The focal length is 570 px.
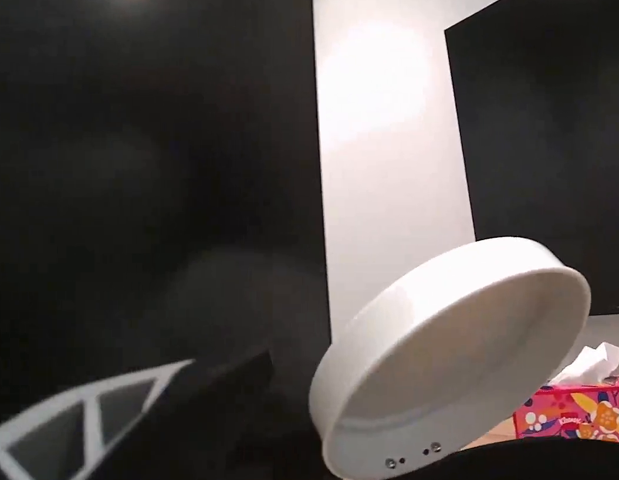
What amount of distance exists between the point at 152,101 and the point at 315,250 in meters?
0.128

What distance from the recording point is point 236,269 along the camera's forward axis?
33.9cm

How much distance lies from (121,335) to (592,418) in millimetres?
960

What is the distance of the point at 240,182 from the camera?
342 mm

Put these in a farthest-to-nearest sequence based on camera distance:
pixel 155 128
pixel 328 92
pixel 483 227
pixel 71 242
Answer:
pixel 328 92, pixel 483 227, pixel 155 128, pixel 71 242

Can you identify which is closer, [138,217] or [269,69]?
[138,217]

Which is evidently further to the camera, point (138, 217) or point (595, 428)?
point (595, 428)

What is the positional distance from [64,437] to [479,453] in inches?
12.06

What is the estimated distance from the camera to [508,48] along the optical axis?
5.068ft

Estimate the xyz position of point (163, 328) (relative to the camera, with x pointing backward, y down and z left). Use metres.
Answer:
(-0.316, 0.046, 0.076)

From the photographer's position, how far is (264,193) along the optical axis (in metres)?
0.349

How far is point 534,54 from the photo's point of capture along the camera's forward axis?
146.8cm

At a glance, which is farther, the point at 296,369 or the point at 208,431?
the point at 296,369

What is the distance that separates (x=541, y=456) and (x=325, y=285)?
0.170 metres

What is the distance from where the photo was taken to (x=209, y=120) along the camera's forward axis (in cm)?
33.2

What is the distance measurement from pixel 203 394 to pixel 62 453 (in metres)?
0.022

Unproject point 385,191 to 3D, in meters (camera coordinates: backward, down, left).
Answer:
(-2.207, -0.184, -0.278)

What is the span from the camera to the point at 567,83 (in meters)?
1.387

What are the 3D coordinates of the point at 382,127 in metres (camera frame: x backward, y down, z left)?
(-2.212, -0.439, -0.267)

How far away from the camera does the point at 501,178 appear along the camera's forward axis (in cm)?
159.3

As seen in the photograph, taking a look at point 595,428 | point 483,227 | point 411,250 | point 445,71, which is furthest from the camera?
point 411,250

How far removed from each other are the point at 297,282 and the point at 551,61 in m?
1.344

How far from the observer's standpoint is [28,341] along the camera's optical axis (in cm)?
28.0
